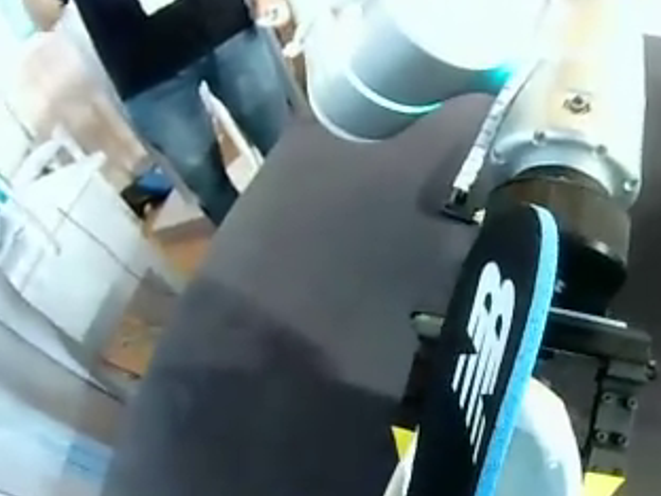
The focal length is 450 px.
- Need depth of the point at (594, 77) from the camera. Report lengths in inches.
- Around 8.9 inches.
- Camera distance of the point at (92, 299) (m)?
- 1.021 meters, roughly.
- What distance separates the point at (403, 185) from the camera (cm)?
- Close to 41.5 centimeters.
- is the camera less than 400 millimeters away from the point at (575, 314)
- yes
